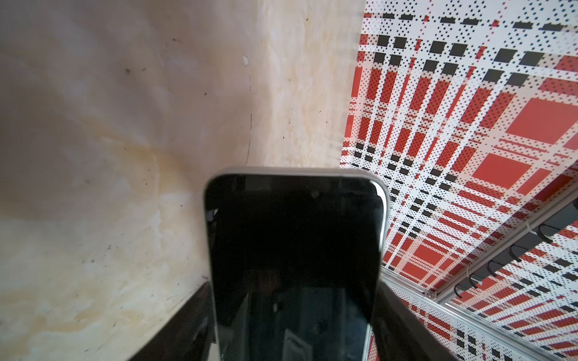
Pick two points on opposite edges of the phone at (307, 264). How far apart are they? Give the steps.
Real size ≈ 6.6 cm
Edge pixels: (210, 264), (380, 264)
Size in pixels = 380 − 210 = 170 px
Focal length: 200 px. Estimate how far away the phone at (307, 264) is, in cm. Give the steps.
Distance from the camera = focal length × real size / size in pixels = 200 × 6.6 / 170 = 7.8 cm
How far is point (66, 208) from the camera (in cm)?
9.5
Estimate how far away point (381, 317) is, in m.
0.08
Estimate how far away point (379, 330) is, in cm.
8.5
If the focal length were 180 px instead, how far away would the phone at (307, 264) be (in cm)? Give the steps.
Distance from the camera = focal length × real size / size in pixels = 180 × 6.6 / 170 = 7.0 cm
